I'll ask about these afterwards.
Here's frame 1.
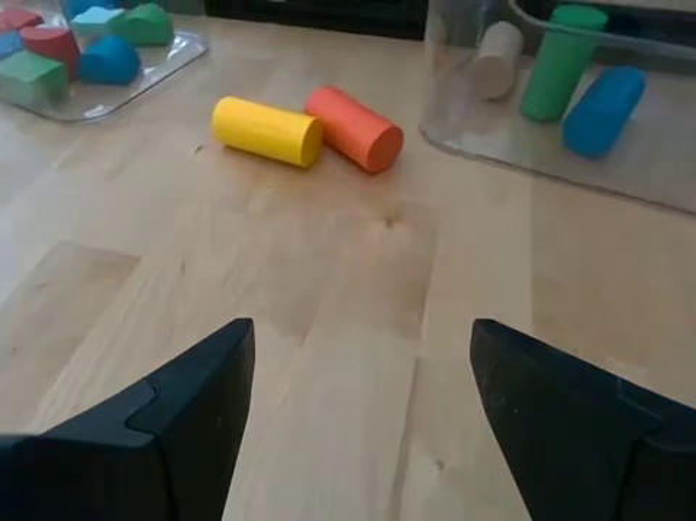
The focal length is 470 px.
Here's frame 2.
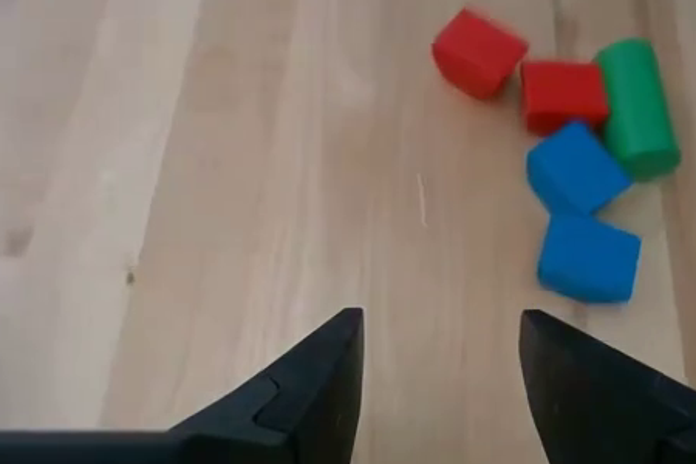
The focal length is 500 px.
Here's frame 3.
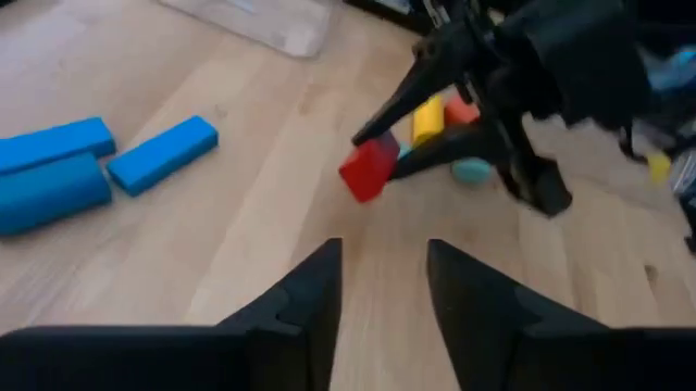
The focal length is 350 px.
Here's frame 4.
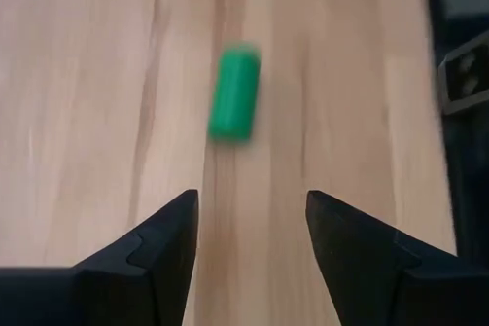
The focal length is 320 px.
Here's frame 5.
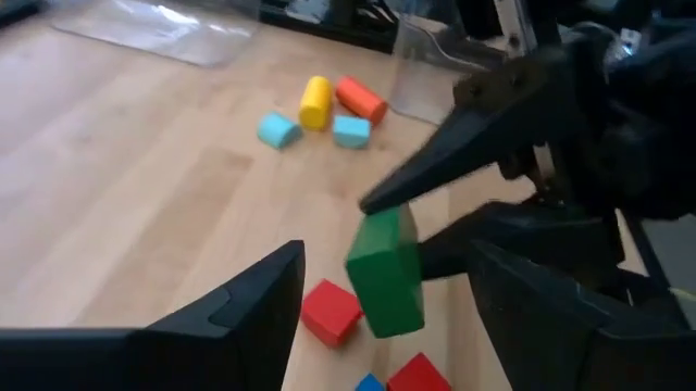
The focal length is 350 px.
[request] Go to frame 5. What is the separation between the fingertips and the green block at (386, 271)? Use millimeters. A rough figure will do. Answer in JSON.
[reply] {"estimate_mm": 17}
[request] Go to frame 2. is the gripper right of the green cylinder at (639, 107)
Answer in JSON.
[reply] {"estimate": false}
